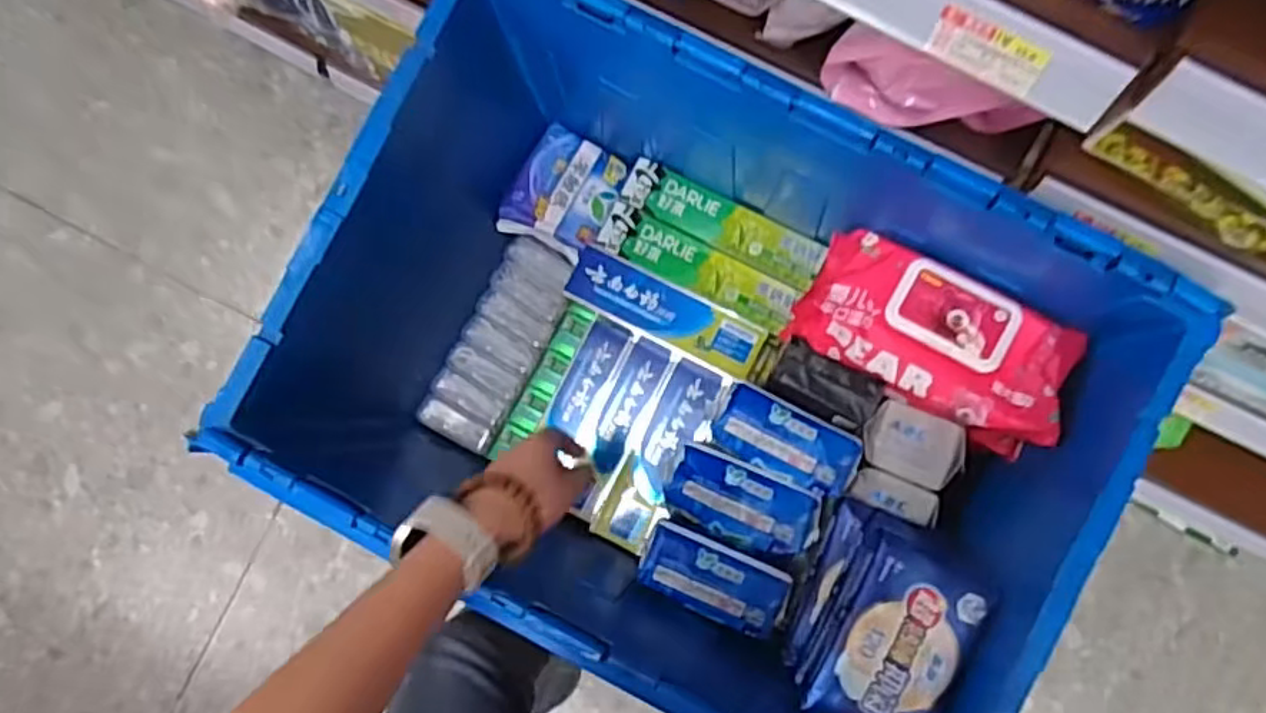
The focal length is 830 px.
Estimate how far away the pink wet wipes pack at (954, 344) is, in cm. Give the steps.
Edge pixels: (798, 299), (1060, 434)
True size: about 23.7 cm
Size in the image = sqrt((1060 - 798)^2 + (434 - 299)^2) = 295 px
Distance from the camera = focal length * true size / size in the image = 830 * 23.7 / 295 = 66.7 cm
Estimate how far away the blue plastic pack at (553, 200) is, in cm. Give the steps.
Edge pixels: (591, 141), (540, 241)
True size: about 10.8 cm
Size in the image = sqrt((591 - 540)^2 + (241 - 141)^2) = 112 px
Distance from the camera = focal length * true size / size in the image = 830 * 10.8 / 112 = 80.0 cm
